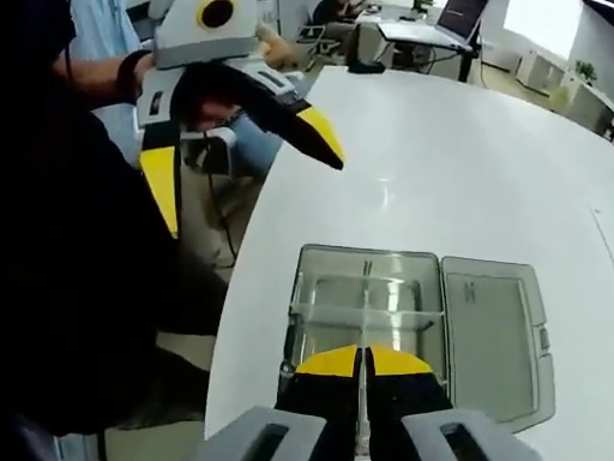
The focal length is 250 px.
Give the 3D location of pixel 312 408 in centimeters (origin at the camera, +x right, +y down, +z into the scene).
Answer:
(-0.1, 5.2, 6.1)

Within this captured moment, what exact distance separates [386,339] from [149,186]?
0.686 ft

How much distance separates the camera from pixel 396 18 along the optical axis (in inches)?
69.82

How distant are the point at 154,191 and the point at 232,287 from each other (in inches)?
6.23

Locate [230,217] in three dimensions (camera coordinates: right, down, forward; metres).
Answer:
(-0.397, -0.065, 1.274)

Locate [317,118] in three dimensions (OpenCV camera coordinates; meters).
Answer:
(0.005, -0.074, 0.157)

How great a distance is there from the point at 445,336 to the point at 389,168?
241 mm

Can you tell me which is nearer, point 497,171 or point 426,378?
point 426,378

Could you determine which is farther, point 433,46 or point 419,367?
point 433,46

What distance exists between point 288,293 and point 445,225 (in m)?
0.193

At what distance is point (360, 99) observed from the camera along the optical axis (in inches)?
18.65

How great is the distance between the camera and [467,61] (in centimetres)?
62.0

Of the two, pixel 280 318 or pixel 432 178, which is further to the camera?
pixel 432 178

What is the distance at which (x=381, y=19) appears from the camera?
5.453 ft

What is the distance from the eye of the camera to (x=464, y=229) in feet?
0.843

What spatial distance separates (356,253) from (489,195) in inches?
9.28

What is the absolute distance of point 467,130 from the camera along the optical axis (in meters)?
0.387

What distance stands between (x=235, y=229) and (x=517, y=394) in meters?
1.242

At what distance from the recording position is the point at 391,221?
276mm

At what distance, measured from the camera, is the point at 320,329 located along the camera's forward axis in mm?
212

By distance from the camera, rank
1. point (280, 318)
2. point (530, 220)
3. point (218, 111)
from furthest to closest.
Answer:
point (530, 220)
point (280, 318)
point (218, 111)

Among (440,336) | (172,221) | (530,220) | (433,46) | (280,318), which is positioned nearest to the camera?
(172,221)

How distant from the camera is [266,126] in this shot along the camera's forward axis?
174mm
